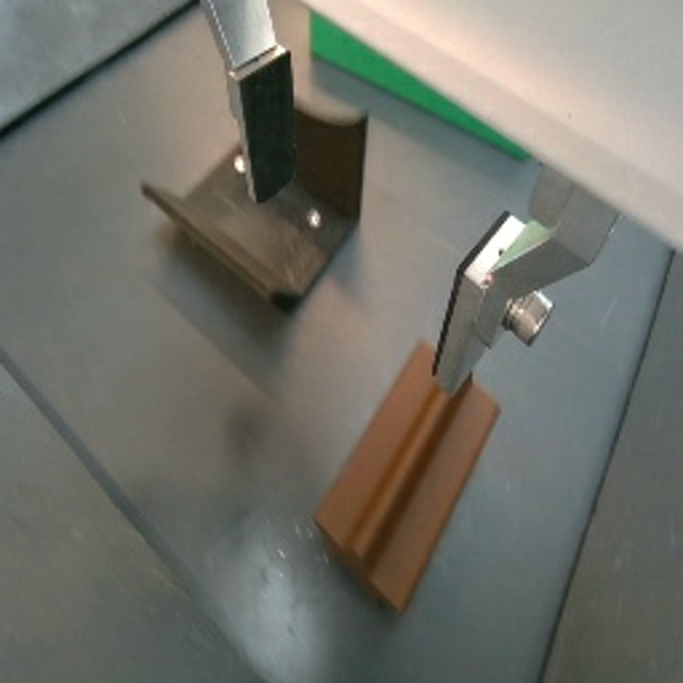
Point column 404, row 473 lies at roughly 19.5 centimetres from the camera.
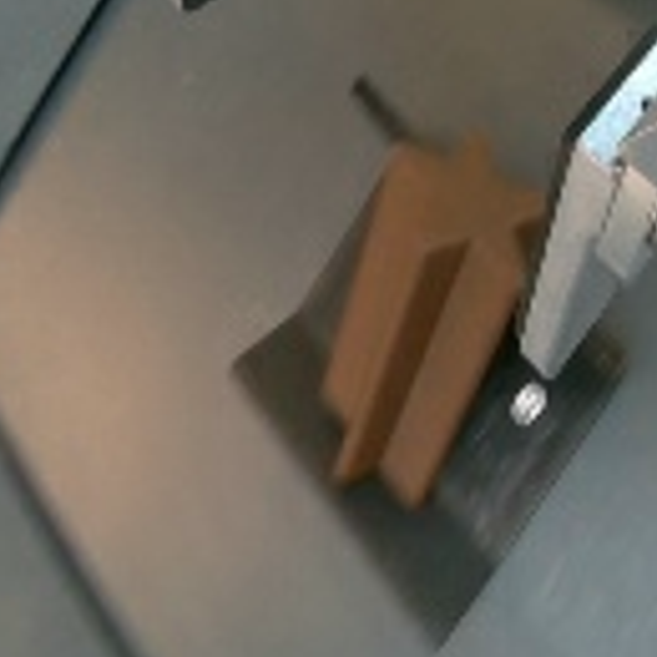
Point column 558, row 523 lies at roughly 32.1 centimetres from the camera.
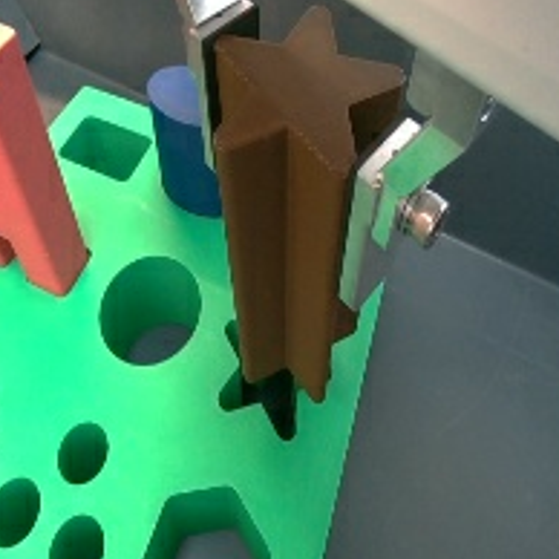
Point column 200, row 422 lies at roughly 20.5 centimetres from the camera.
